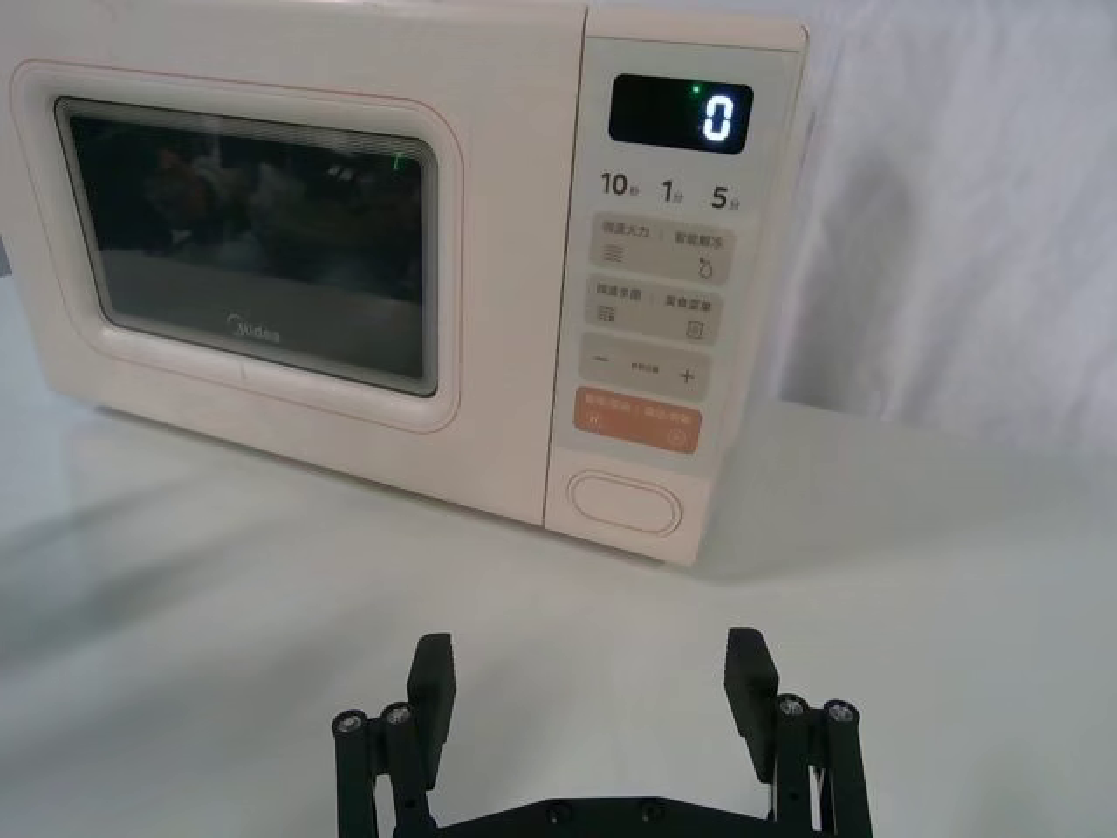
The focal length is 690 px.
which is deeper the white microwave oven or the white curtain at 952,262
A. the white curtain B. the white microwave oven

A.

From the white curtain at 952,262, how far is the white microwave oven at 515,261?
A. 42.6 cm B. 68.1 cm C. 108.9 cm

A.

